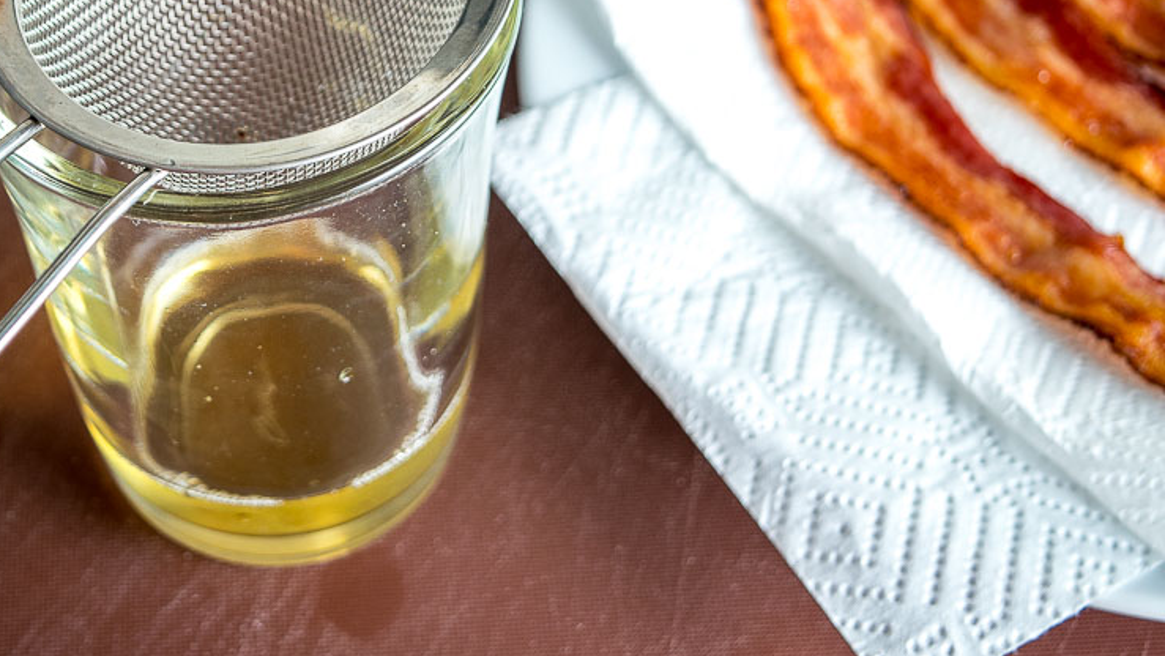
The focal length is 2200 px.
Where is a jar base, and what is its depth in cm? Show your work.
Position in the image: (287, 518)
Endpoints: (139, 514), (435, 483)
Size in pixels = sqrt((435 - 139)^2 + (514 - 483)^2) = 298 px
Real size: about 5.1 cm
Distance = focal length * real size / size in pixels = 2200 * 5.1 / 298 = 37.7 cm
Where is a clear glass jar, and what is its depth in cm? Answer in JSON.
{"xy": [264, 320], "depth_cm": 35.8}
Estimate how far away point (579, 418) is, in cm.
39.9
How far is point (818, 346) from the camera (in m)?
0.40
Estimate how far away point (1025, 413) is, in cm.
38.9
